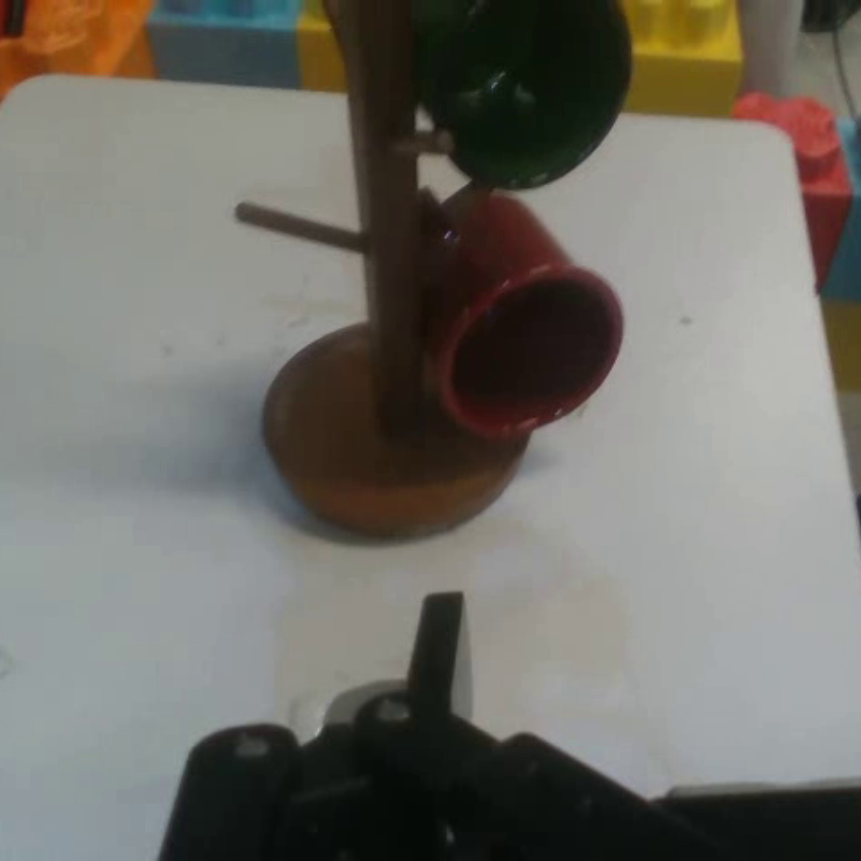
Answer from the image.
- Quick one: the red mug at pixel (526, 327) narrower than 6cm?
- no
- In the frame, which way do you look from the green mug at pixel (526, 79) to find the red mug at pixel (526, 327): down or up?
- down
